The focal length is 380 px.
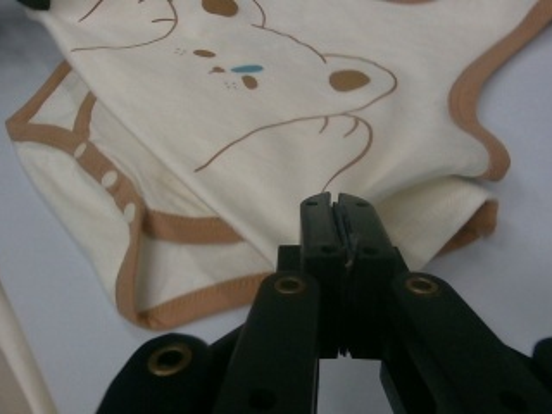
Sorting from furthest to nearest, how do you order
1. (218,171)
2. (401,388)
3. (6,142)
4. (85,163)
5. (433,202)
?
(6,142) > (85,163) > (218,171) > (433,202) > (401,388)

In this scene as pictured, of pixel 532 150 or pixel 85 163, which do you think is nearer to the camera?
pixel 532 150

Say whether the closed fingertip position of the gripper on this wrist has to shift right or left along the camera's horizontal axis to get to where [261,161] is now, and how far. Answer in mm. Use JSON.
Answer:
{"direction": "left", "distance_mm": 21}

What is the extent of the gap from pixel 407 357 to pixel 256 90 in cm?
16.6

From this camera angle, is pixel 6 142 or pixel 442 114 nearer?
pixel 442 114

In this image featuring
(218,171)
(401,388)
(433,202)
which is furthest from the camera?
(218,171)

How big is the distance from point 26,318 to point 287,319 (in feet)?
0.484

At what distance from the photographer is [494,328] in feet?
0.400

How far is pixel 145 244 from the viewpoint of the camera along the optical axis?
0.541 feet

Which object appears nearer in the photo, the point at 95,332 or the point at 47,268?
the point at 95,332

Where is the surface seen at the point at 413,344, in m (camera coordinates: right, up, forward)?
(0.023, -0.023, 0.060)

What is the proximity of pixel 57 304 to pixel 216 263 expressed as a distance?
0.070 metres

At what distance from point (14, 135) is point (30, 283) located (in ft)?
0.332

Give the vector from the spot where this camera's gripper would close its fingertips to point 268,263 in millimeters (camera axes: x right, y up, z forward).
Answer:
(-18, -15, 32)

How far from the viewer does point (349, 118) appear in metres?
0.180

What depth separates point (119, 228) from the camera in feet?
0.563

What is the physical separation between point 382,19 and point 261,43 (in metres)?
0.071

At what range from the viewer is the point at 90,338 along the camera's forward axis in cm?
15.0

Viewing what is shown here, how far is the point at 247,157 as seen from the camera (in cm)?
17.4

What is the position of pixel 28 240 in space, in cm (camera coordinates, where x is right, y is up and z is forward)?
(-11.8, -1.6, 18.4)

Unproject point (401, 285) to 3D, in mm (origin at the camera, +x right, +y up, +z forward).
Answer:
(24, -15, 71)

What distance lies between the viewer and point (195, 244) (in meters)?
0.161

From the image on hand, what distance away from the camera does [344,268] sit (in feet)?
0.257

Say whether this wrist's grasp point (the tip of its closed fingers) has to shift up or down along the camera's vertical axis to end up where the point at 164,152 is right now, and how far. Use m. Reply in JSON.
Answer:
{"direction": "up", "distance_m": 0.032}

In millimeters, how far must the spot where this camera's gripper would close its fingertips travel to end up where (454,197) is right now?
55

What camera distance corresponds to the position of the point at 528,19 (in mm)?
187

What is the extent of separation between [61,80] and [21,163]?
0.067 m
